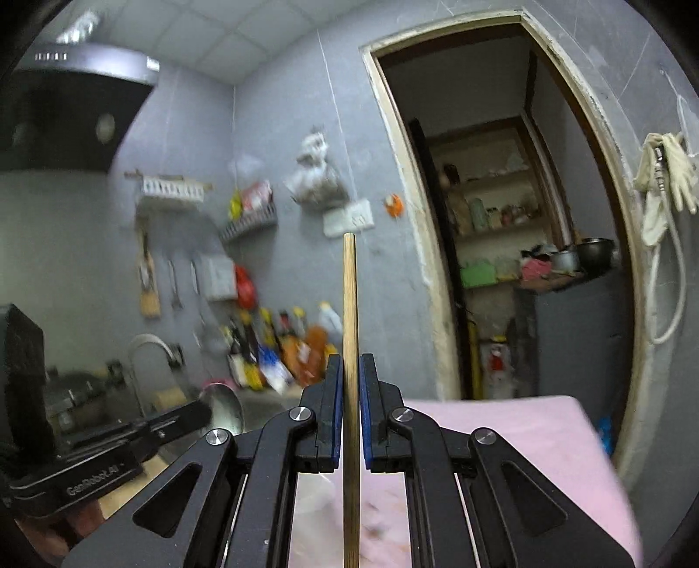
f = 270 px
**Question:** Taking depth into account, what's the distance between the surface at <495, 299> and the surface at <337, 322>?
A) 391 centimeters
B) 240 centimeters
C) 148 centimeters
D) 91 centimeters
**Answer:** C

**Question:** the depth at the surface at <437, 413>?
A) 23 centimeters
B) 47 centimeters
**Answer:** B

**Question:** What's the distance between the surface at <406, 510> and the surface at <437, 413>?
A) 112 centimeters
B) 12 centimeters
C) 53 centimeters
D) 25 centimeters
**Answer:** D

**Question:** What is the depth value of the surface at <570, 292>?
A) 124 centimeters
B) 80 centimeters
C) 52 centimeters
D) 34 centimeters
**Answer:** B

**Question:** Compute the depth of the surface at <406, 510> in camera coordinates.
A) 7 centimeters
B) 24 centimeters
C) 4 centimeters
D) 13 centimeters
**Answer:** B

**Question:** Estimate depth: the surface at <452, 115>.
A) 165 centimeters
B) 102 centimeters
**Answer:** A

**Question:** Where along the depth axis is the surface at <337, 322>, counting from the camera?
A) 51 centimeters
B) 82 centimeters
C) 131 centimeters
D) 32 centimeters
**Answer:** B

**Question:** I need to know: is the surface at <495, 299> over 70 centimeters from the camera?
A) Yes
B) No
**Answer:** A

